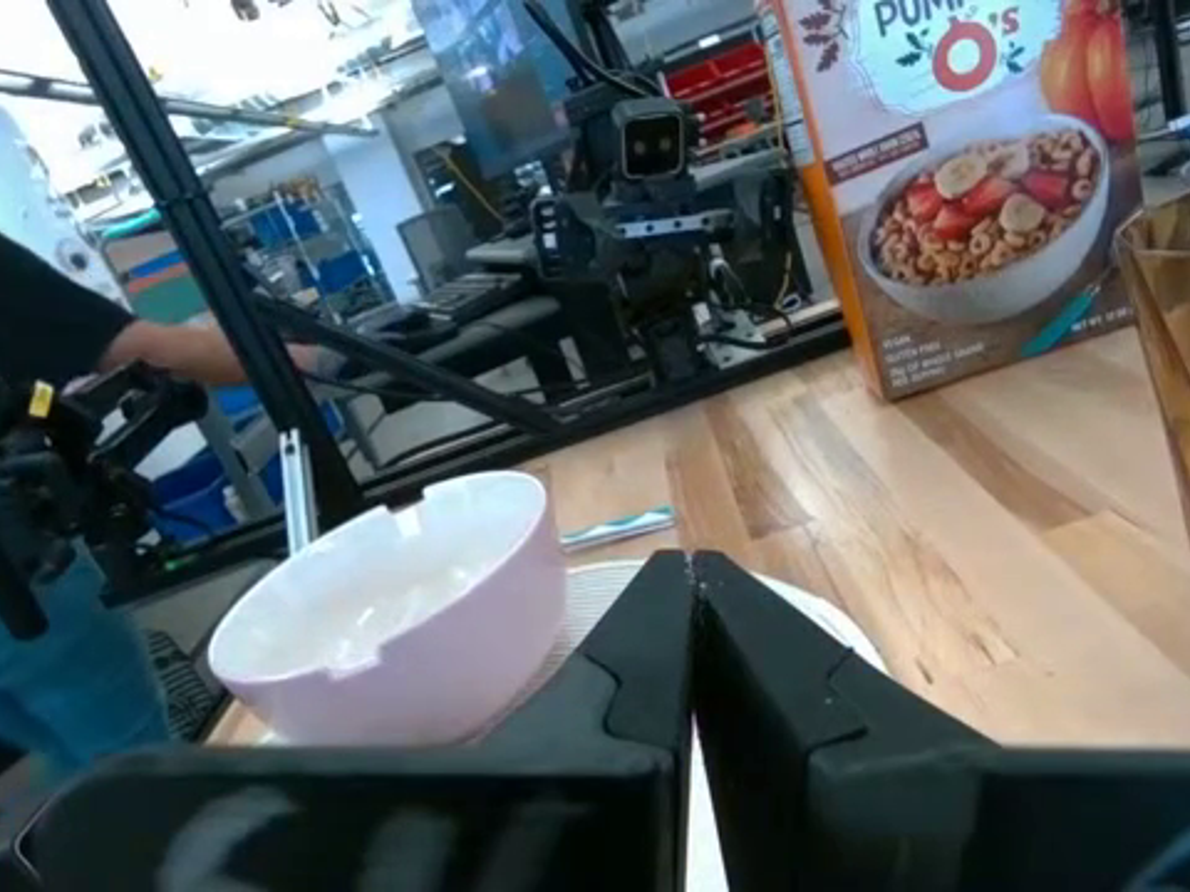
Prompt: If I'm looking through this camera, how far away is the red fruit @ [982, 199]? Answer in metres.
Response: 0.565

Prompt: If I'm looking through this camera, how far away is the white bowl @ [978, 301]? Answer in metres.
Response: 0.590

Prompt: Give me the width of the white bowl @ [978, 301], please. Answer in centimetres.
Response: 18.9

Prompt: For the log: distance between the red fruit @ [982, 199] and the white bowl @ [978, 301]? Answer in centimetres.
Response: 7.2

